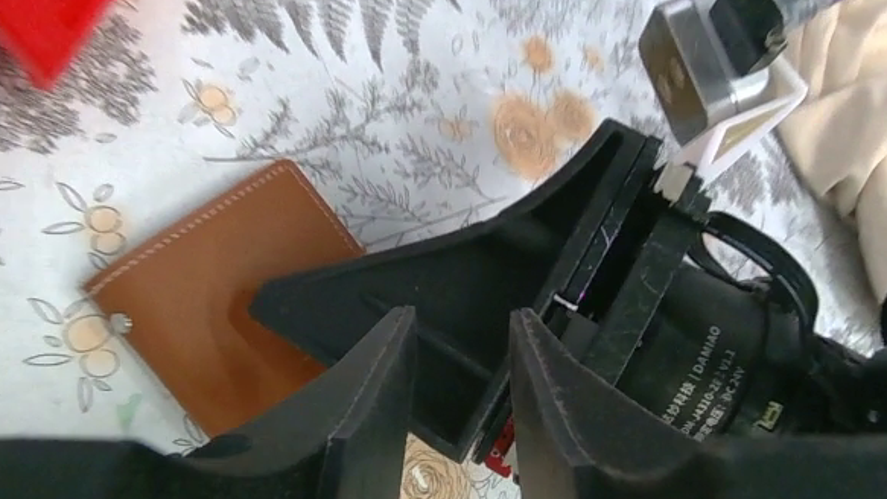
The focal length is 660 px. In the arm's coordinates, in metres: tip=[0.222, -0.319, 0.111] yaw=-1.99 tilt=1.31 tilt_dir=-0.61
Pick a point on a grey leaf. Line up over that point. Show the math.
Grey leaf: at (41, 308)
Going straight down, the gripper lands at: (293, 382)
Offset right in the picture: about -0.080 m
Offset up in the picture: about 0.015 m
Picture right, in the arm's axes = (cos(yaw), sin(yaw)) = (cos(-1.99), sin(-1.99)) = (-0.407, -0.913)
Picture up, in the arm's axes = (-sin(yaw), cos(yaw)) = (0.913, -0.407)
Move = offset right * picture right + offset up * picture up = -0.080 * (-0.407, -0.913) + 0.015 * (0.913, -0.407) = (0.046, 0.067) m
Target = tip + move = (0.222, -0.319) + (0.046, 0.067) = (0.268, -0.252) m
Distance to move = sqrt(0.046^2 + 0.067^2) = 0.081 m
Lined up already (within 0.02 m)? 0.081 >= 0.02, so no
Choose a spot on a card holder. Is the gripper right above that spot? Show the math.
Card holder: at (267, 232)
Going straight down, the gripper lands at: (293, 382)
Offset right in the picture: about -0.021 m
Offset up in the picture: about 0.047 m
Picture right, in the arm's axes = (cos(yaw), sin(yaw)) = (cos(-1.99), sin(-1.99)) = (-0.407, -0.913)
Picture up, in the arm's axes = (-sin(yaw), cos(yaw)) = (0.913, -0.407)
Move = offset right * picture right + offset up * picture up = -0.021 * (-0.407, -0.913) + 0.047 * (0.913, -0.407) = (0.051, 0.000) m
Target = tip + move = (0.222, -0.319) + (0.051, 0.000) = (0.273, -0.319) m
Distance to move = sqrt(0.051^2 + 0.000^2) = 0.051 m
Lined up (within 0.02 m)? 0.051 >= 0.02, so no
